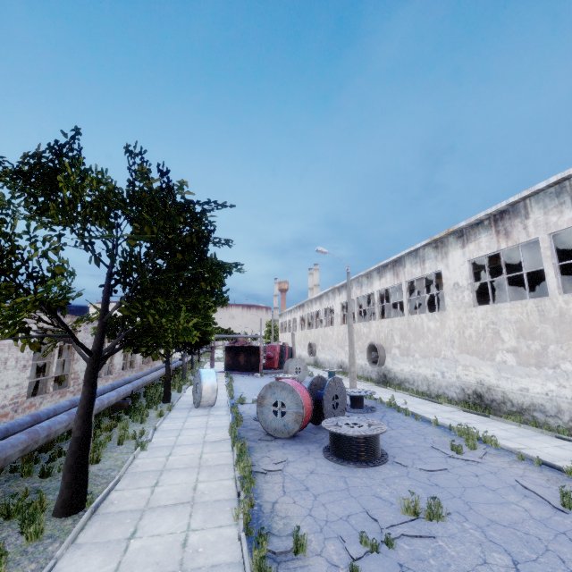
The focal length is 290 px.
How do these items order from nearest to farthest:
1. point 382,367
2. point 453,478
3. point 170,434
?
1. point 453,478
2. point 170,434
3. point 382,367

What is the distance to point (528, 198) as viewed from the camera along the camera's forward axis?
1286 centimetres

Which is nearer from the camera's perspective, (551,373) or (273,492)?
(273,492)

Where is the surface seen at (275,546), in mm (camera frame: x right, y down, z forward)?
(-179, 4540, 4984)

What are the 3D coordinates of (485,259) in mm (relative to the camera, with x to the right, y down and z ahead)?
(10498, -1386, 15031)

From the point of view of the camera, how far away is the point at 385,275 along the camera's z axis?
24031 millimetres

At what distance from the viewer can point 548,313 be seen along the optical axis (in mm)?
11898

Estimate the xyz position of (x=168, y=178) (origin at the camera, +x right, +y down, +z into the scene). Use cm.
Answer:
(-267, -244, 649)

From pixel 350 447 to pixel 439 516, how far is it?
9.99ft

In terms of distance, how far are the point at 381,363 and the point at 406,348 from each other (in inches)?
130

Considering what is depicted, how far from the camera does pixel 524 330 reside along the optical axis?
12820mm

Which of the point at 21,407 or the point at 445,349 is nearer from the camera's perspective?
the point at 21,407

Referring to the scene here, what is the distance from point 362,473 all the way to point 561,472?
5574 mm

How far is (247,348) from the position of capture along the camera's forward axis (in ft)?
111

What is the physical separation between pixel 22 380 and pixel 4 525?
8.20 m

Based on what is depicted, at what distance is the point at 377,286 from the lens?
25.2 meters

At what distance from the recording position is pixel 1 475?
782 cm

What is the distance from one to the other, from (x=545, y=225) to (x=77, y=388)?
81.6ft

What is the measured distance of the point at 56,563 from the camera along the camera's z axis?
15.2 feet

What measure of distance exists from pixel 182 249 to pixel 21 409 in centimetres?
1150

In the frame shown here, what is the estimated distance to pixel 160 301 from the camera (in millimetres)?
6582

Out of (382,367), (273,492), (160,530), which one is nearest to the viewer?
(160,530)

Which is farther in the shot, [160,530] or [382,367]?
[382,367]
